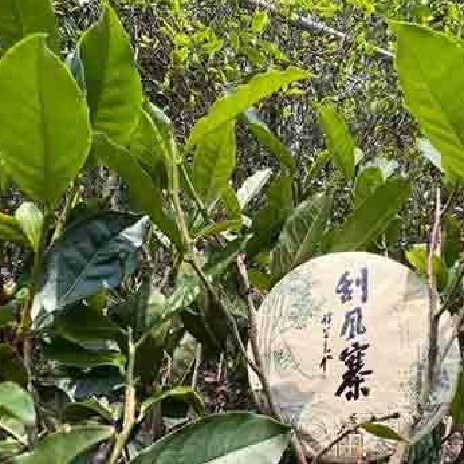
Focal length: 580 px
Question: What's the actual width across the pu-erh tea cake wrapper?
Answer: I'd put it at 201mm.

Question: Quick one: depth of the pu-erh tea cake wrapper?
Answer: Roughly 562mm from the viewpoint.

